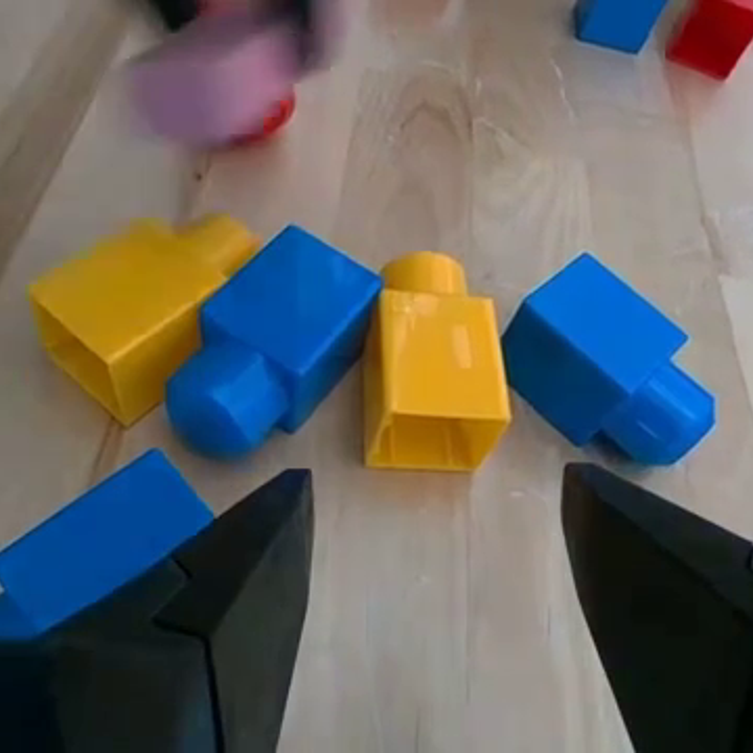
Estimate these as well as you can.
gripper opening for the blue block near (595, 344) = 0.059 meters.
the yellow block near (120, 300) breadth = 0.034 meters.
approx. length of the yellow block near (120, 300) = 0.056 meters.
